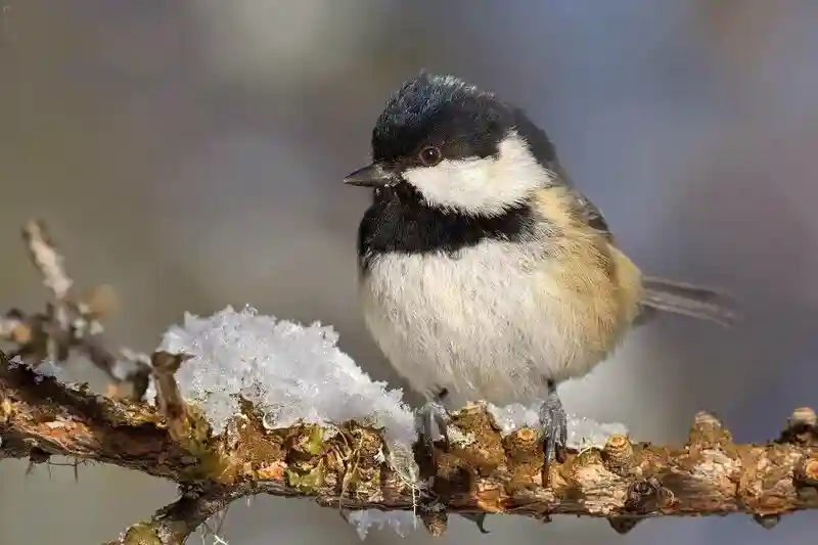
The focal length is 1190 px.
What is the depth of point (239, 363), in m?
0.189
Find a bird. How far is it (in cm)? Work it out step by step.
Location: (494, 261)
Edge pixels: (387, 101), (564, 457)
Apparent size = sqrt((564 - 387)**2 + (457 - 101)**2) = 398 px
Actual size ~ 7.6 cm
Distance from the camera = focal length * actual size / apparent size = 1190 * 7.6 / 398 = 22.7 cm
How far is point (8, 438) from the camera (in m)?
0.172
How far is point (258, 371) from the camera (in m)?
0.188
